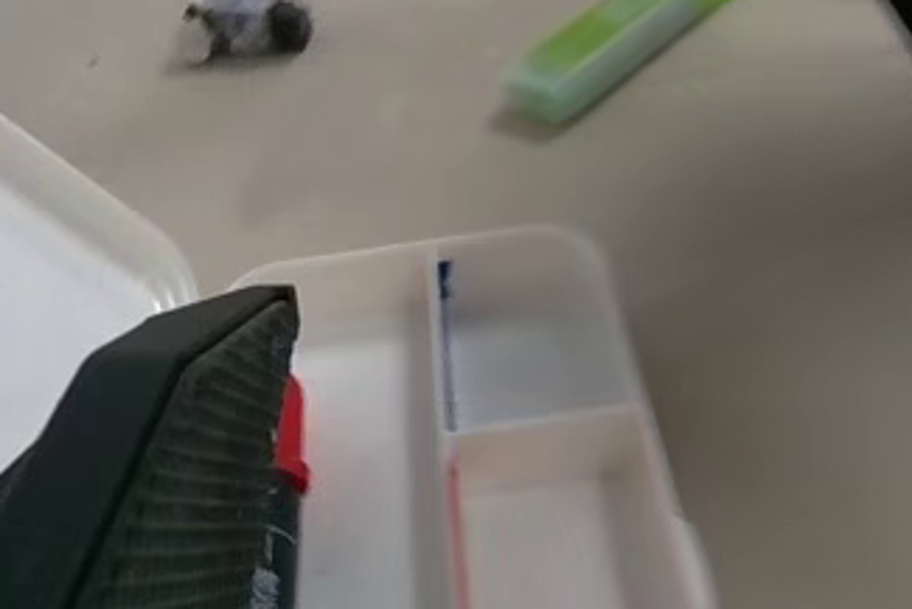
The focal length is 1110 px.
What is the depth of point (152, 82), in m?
0.357
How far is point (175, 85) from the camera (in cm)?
35.4
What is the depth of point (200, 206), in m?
0.298
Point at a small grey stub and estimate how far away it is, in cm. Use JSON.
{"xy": [245, 18], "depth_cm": 35.5}
